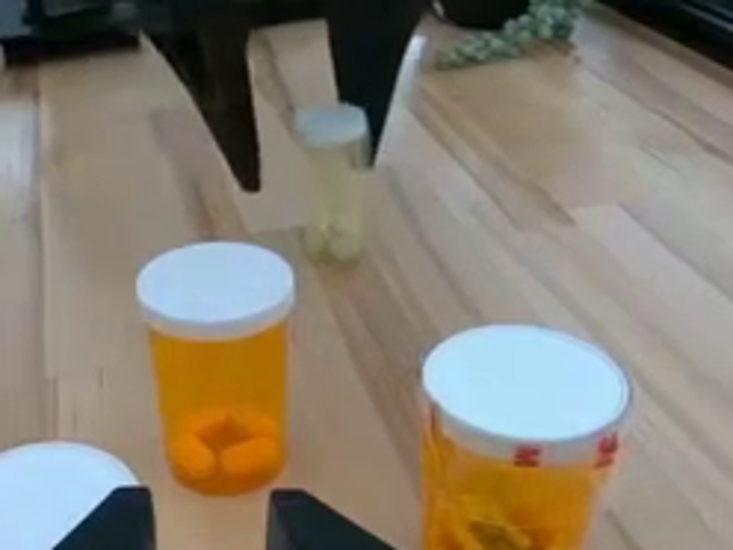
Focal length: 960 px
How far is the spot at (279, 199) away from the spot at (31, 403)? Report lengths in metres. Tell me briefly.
Somewhere around 0.188 metres.
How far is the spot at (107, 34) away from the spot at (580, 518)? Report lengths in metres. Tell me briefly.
Somewhere around 0.556 metres.
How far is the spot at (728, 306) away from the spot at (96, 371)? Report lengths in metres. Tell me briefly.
Somewhere around 0.239 metres.
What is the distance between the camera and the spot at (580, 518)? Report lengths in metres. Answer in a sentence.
The spot at (580, 518) sits about 0.242 metres away.
